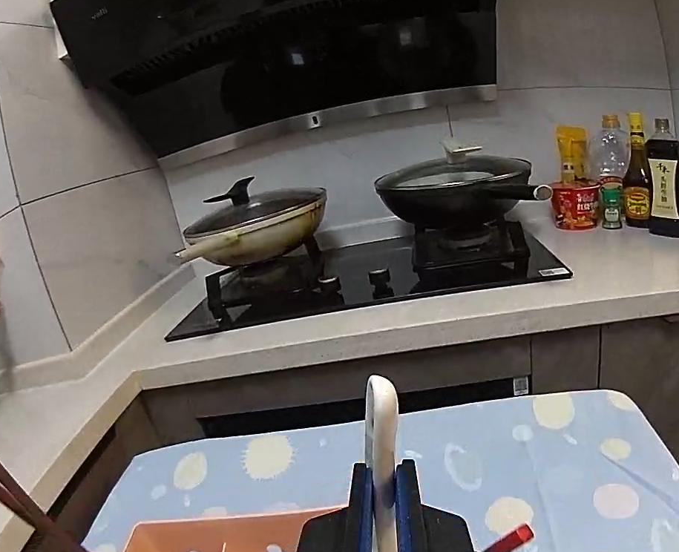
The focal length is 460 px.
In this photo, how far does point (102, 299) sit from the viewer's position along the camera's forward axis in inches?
35.75

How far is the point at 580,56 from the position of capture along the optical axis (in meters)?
1.011

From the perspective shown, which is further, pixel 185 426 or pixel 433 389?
pixel 185 426

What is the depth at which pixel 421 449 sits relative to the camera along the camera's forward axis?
1.552 feet

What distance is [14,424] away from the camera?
663mm

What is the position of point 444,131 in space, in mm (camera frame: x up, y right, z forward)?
(379, 259, 1125)

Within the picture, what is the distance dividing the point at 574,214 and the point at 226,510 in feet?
3.116

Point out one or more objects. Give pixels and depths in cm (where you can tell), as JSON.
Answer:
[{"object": "blue spotted cloth", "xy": [605, 481], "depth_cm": 36.1}, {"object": "white spoon", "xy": [382, 437]}]

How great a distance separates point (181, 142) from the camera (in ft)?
3.742

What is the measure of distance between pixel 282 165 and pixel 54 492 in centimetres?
94.6

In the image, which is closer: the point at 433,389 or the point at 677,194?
the point at 433,389

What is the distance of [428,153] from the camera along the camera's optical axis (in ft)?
3.772

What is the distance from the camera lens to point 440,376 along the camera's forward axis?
0.691 meters

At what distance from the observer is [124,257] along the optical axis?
1.012 m

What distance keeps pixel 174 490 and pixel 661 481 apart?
552mm

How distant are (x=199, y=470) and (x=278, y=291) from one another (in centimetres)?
47.1

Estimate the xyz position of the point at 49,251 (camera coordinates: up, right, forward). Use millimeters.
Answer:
(74, -561, 766)

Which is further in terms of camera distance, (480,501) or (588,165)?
(588,165)
